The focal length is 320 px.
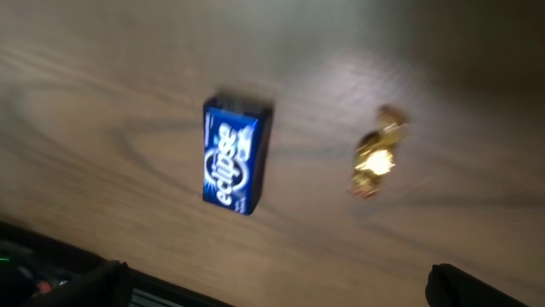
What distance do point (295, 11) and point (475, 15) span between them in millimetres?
87

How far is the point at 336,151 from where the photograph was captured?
0.20 m

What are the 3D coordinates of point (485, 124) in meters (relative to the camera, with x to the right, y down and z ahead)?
(0.114, -0.016, 0.169)

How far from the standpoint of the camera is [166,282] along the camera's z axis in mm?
337

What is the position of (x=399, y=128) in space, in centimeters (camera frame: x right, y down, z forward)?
(7.3, -1.4, 18.4)

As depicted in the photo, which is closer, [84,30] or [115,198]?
[84,30]

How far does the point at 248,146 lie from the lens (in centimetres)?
19.7

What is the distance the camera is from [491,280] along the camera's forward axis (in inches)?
8.41

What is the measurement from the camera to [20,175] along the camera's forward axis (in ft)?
1.06

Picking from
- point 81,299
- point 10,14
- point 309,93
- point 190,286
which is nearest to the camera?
point 81,299

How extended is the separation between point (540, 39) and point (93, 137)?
29.7 centimetres

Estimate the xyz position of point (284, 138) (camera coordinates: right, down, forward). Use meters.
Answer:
(0.008, -0.010, 0.212)

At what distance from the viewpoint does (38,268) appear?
1.202 feet

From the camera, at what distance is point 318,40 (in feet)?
0.58

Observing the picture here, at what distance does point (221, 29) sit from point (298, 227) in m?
0.15

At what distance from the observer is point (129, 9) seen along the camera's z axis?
0.666ft

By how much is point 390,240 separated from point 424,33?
138 mm

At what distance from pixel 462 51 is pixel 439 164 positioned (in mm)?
65

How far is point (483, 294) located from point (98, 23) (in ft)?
0.81

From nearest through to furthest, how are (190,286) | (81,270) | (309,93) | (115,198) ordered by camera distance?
(309,93) < (115,198) < (190,286) < (81,270)

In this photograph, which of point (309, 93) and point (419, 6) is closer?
point (419, 6)

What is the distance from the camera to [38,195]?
1.079 feet
